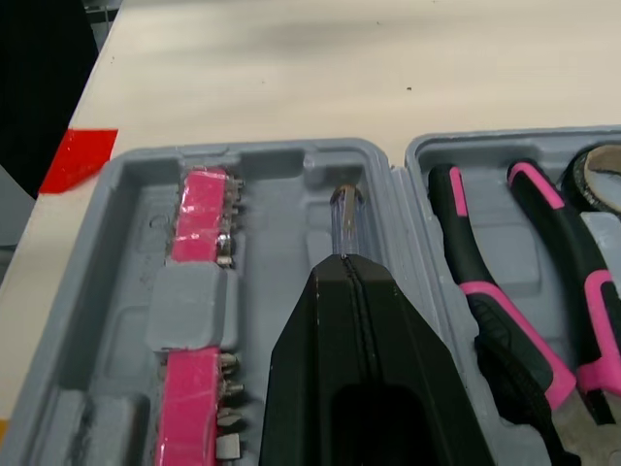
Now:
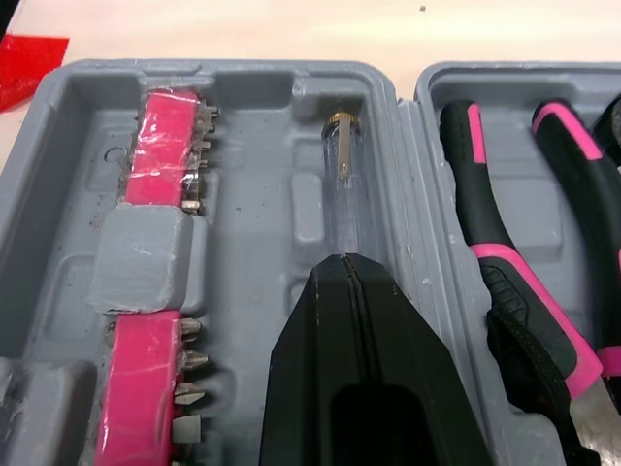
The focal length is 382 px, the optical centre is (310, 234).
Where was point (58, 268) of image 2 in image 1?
[115, 318]
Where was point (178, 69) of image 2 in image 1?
[211, 152]
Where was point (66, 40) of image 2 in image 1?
[116, 131]
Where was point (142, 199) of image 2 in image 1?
[185, 257]
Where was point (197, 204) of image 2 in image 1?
[229, 260]
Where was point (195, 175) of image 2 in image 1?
[227, 236]
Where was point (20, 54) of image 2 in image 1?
[80, 144]
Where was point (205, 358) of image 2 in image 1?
[241, 386]
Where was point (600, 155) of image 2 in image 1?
[562, 205]
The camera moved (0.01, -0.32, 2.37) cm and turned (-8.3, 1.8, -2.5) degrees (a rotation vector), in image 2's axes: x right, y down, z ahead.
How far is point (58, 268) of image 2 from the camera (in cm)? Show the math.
Same point in image 1: (115, 318)
Lens distortion: small
Corrected for the turn = (115, 318) rotated by (8.3, -1.8, 2.5) degrees = (101, 254)
Parallax in x = 101 − 58 = 43 px
Pixels from centre = 101 − 310 = -209 px
Depth = (focal length × move right − pixels from centre × move ahead) ÷ parallax = (382 × 0.01 − (-209) × 2.37) ÷ 43 = (3.82 − (-495.33)) ÷ 43 = 499.15 ÷ 43 = 11.6 cm
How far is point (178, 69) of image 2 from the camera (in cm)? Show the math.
Same point in image 1: (211, 152)
Lens distortion: small
Corrected for the turn = (211, 152) rotated by (8.3, -1.8, 2.5) degrees = (198, 86)
Parallax in x = 198 − 178 = 20 px
Pixels from centre = 198 − 310 = -112 px
Depth = (focal length × move right − pixels from centre × move ahead) ÷ parallax = (382 × 0.01 − (-112) × 2.37) ÷ 20 = (3.82 − (-265.44)) ÷ 20 = 269.26 ÷ 20 = 13.5 cm
